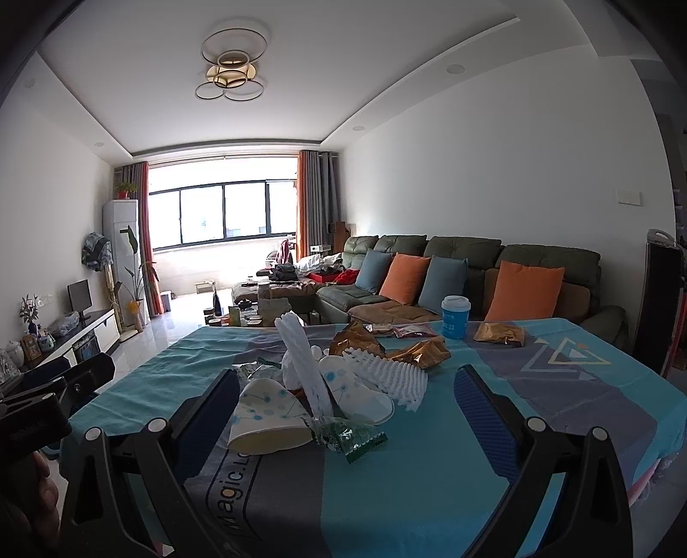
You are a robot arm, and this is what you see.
1. Compute the depth of the point at column 304, row 218 in camera coordinates. Report lengths in meters.
4.01 m.
2. Compute the depth of the point at column 232, row 262 in camera coordinates. Report lengths in meters.
4.83 m.
3. Compute the depth of the point at column 242, row 125 in camera coordinates. Report lengths in meters.
2.66 m.
